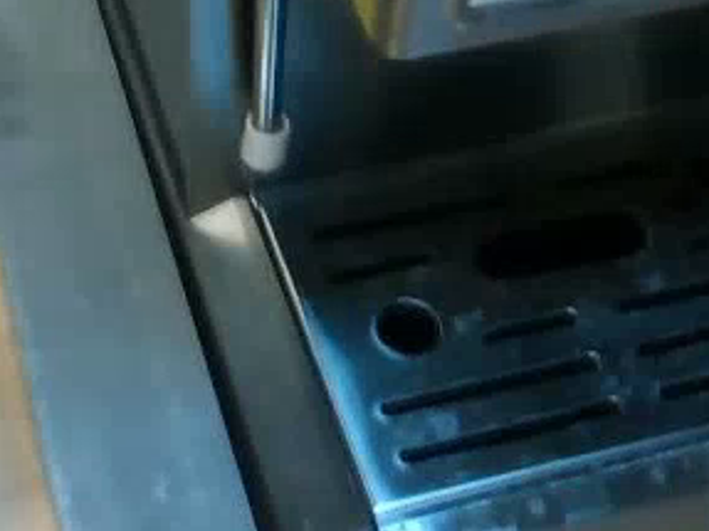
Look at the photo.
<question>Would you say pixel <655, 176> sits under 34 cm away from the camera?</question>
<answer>No</answer>
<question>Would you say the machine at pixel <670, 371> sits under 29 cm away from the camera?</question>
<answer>No</answer>
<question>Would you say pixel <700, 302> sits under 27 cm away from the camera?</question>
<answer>No</answer>
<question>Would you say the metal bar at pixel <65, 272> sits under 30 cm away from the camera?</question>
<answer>No</answer>
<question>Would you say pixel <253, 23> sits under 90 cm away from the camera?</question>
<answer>Yes</answer>
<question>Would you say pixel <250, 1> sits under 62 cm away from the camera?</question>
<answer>Yes</answer>
